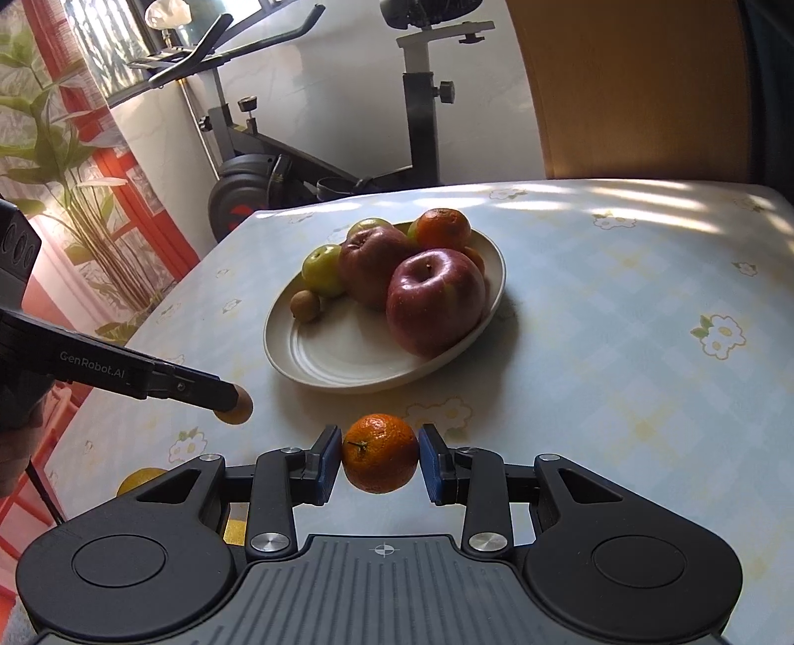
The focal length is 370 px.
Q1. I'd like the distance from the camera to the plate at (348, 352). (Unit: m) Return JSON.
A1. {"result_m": 0.280}

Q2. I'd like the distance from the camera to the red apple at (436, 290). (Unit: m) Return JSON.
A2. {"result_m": 0.204}

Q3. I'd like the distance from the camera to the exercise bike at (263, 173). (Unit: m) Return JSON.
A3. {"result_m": 0.929}

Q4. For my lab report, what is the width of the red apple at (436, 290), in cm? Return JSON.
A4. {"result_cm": 6.5}

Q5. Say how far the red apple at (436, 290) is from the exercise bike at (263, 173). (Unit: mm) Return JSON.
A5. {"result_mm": 933}

